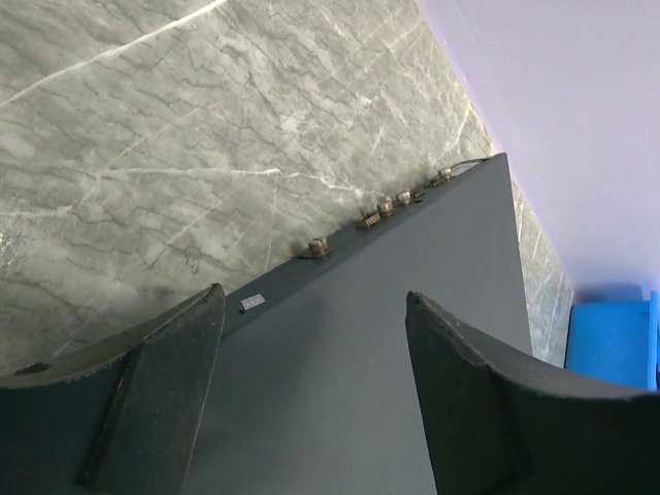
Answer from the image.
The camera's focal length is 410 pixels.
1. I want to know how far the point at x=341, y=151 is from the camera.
It's roughly 26.6 cm from the lens.
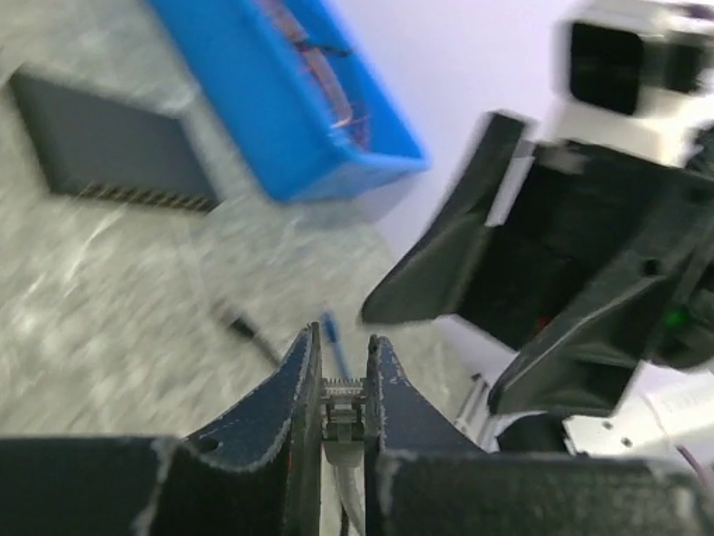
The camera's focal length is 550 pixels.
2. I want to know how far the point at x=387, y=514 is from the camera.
It's roughly 3.2 cm from the lens.
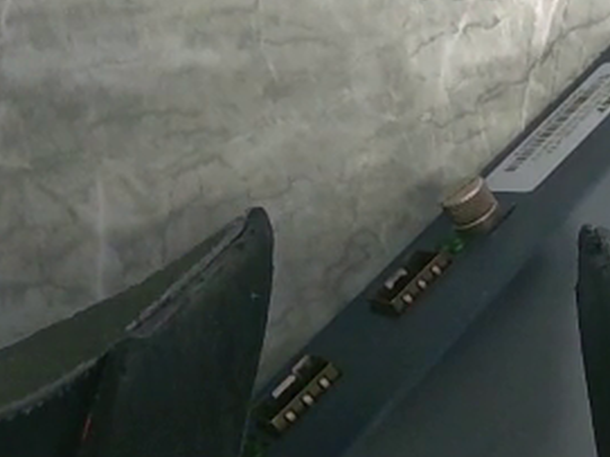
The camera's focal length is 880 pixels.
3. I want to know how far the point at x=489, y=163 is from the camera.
It's roughly 19.7 cm from the lens.
